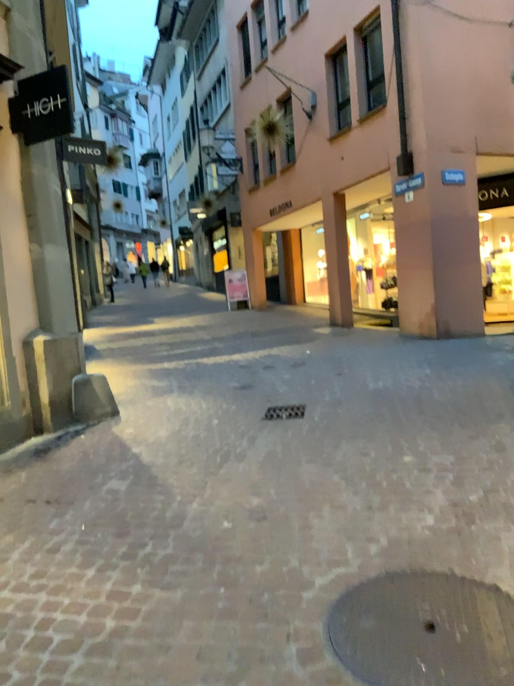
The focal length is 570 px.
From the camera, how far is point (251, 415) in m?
4.61

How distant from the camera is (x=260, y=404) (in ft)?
16.0

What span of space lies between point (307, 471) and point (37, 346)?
2.69 meters

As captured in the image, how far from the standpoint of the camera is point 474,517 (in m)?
2.67

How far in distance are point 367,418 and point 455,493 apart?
1469 millimetres

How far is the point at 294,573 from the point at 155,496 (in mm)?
1186

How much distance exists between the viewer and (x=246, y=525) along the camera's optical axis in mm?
2855

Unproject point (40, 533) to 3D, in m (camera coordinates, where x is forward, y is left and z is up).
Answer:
(2.95, 1.11, -1.02)

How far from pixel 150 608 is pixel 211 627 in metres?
0.30

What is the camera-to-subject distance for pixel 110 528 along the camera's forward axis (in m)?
2.94

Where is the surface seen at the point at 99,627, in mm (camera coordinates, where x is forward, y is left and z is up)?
(2135, 584, -1085)

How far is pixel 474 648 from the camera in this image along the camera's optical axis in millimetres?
1814

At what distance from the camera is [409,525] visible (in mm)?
2670

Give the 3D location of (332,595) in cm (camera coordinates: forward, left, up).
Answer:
(219, -29, -99)

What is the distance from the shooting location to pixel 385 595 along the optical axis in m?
2.15

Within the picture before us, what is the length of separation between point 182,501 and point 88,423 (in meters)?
1.86

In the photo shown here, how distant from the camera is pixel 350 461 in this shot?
3592 mm
